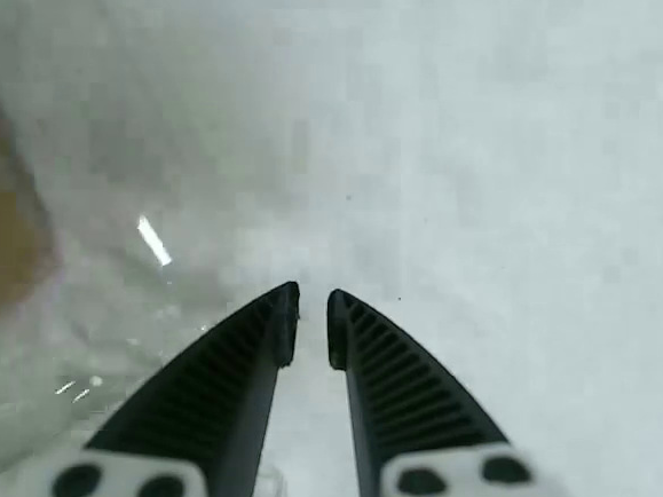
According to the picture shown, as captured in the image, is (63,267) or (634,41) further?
(63,267)

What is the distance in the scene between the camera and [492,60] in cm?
12.6

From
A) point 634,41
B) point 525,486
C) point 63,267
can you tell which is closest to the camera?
point 525,486

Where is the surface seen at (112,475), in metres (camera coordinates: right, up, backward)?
(-0.031, -0.032, -0.075)

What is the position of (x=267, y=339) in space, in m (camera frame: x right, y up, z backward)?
(-0.014, -0.020, -0.116)

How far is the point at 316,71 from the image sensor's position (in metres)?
0.131

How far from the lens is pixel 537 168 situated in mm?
138

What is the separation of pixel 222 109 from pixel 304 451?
14.4 centimetres

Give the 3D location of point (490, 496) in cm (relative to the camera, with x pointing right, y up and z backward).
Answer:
(2.2, -3.5, -7.2)

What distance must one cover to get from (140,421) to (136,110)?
90 mm

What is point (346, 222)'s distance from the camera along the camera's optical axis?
6.02 inches

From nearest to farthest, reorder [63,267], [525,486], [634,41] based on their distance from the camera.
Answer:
[525,486]
[634,41]
[63,267]

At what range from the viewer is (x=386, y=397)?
0.315 feet

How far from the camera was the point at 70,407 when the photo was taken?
20.8 centimetres

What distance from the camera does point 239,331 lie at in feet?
0.376

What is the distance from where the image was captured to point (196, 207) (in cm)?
15.6

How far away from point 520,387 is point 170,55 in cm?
15.6

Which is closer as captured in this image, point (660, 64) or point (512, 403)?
point (660, 64)

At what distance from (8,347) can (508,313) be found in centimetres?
17.5

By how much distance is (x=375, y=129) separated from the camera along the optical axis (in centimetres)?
13.7

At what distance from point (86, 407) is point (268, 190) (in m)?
0.126

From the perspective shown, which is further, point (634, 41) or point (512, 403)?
point (512, 403)
